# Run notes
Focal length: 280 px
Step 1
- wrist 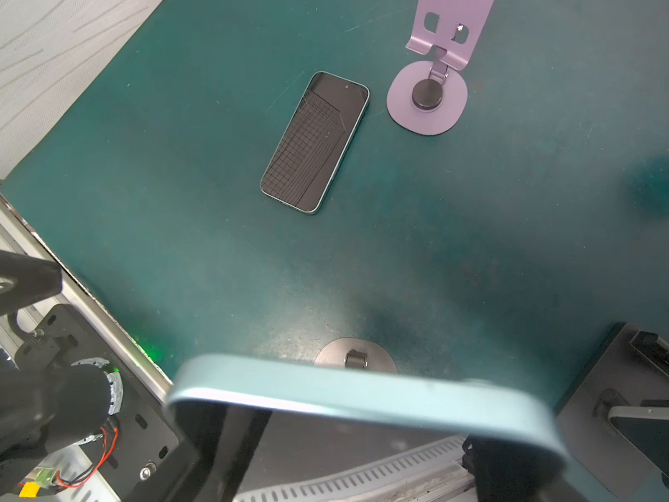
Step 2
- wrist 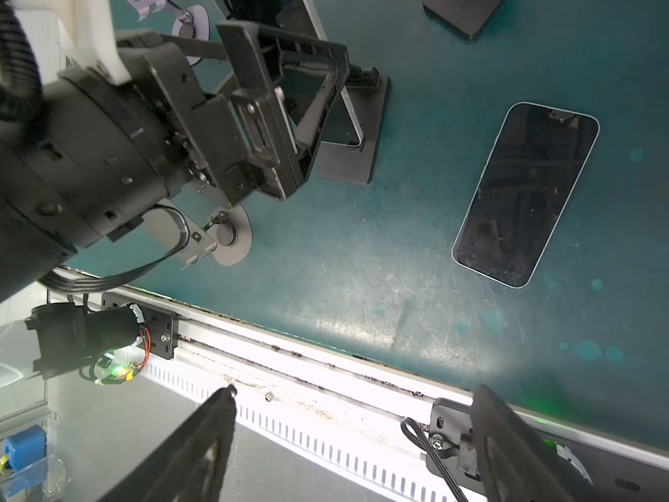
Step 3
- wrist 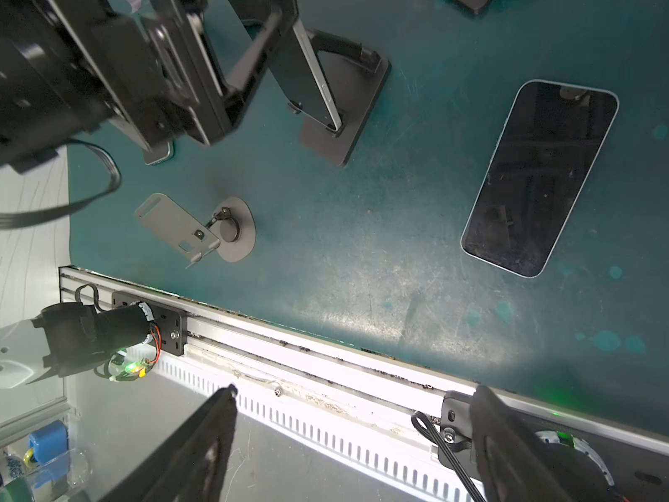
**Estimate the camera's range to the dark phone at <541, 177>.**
About 8.8 inches.

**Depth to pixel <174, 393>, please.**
About 19.7 inches.

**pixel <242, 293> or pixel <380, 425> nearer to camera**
Pixel <380, 425>.

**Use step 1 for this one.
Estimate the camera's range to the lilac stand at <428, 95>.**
About 11.6 inches.

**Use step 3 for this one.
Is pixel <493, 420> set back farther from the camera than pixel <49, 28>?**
No.

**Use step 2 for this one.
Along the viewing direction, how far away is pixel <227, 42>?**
About 4.3 inches.

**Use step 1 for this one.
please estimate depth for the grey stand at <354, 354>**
About 10.4 inches.

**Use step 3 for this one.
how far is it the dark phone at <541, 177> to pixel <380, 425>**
About 11.2 inches.

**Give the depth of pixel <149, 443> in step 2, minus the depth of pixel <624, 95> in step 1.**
9.9 inches.

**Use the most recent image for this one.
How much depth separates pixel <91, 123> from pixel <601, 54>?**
About 2.7 inches.

